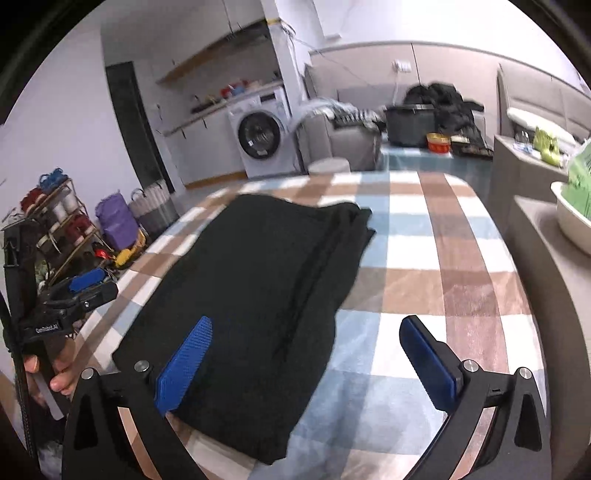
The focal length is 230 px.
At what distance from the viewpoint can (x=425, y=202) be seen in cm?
36.4

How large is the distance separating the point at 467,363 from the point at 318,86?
2.414m

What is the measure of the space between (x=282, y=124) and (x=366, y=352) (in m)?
2.171

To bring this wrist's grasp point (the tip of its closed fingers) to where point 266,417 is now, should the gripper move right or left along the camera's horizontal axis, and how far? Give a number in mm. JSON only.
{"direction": "left", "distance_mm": 29}

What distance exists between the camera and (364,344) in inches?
7.79

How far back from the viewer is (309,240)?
0.981 ft

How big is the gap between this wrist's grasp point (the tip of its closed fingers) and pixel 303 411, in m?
0.086

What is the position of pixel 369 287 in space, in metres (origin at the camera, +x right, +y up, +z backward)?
(0.075, -0.038, -0.250)

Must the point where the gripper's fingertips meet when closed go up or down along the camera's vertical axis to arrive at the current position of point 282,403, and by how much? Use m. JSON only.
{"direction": "down", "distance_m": 0.078}

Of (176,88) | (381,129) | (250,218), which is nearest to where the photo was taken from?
(250,218)

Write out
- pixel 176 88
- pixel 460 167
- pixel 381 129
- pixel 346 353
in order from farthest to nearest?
pixel 176 88, pixel 381 129, pixel 460 167, pixel 346 353

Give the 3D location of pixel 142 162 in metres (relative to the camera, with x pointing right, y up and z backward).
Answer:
(-2.197, 1.258, -2.332)

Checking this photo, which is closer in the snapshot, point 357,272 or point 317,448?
point 317,448

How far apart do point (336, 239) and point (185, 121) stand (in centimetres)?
304.3

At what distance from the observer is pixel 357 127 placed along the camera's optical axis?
1.587 meters

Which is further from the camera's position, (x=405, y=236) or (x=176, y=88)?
(x=176, y=88)

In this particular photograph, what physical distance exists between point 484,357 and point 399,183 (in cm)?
39.3

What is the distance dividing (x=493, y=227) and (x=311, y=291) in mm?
305

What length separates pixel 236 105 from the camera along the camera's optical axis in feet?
6.208

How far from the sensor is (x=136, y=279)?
0.364 meters

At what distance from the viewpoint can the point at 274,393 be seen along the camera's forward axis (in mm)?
155

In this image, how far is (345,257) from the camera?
26.0 centimetres

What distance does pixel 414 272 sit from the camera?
249mm

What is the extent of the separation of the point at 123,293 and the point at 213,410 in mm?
339

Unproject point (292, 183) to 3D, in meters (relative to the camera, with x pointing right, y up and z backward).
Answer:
(-0.029, 0.183, -0.562)

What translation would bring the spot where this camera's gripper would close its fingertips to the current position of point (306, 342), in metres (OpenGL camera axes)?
(0.001, -0.038, -0.054)

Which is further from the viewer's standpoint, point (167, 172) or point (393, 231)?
point (167, 172)
